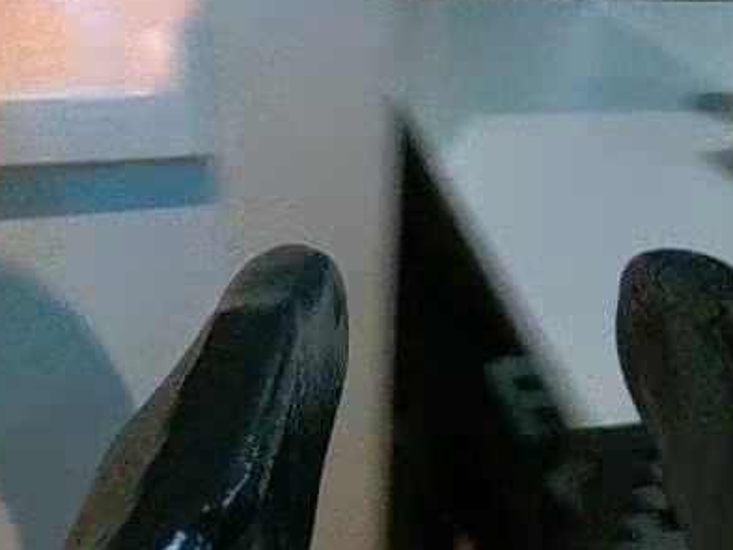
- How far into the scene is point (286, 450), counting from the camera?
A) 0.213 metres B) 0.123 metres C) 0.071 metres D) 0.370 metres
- C)
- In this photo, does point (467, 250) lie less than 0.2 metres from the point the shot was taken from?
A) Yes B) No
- B)
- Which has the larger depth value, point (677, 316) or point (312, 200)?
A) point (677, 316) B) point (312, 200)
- B)
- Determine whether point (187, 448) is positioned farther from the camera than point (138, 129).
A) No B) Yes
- A)
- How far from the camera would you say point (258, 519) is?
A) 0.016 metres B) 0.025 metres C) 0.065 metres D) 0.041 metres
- C)
